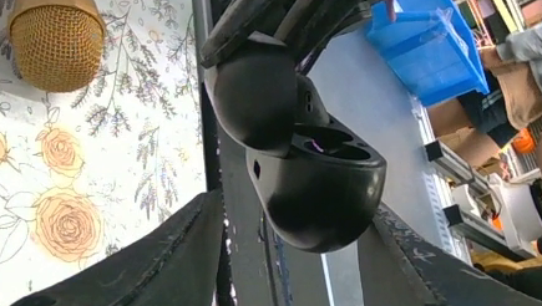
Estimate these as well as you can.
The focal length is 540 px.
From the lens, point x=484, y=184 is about 99.9 cm away.
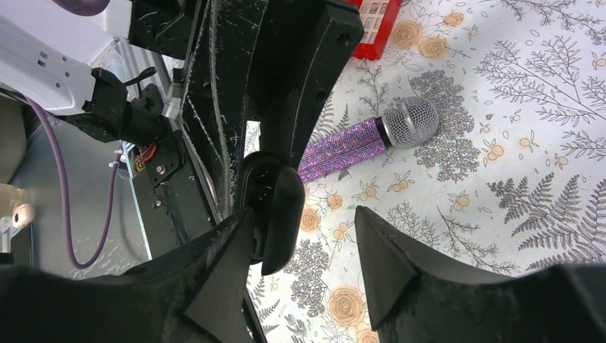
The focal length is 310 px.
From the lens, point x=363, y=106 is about 37.9 cm away.
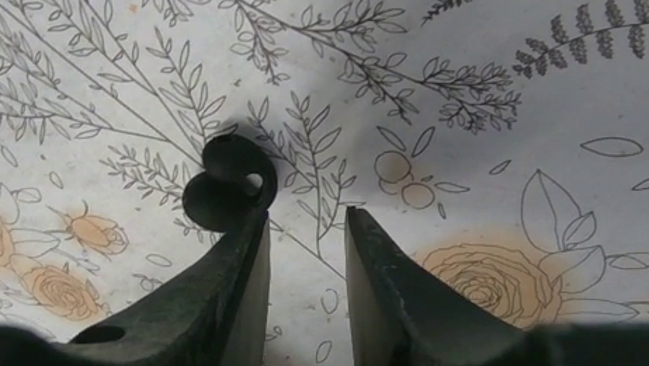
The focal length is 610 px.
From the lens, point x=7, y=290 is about 22.0 cm away.
